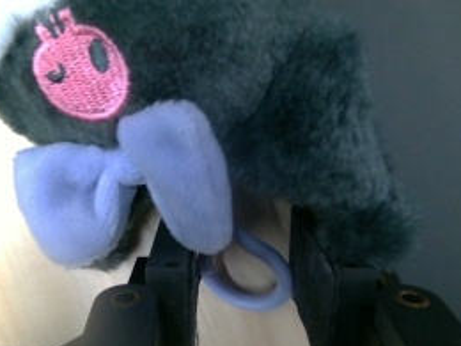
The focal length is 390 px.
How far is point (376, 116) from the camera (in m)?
0.098
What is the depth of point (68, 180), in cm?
7.9
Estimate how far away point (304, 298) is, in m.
0.087
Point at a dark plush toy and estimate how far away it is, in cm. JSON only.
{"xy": [194, 98], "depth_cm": 6.7}
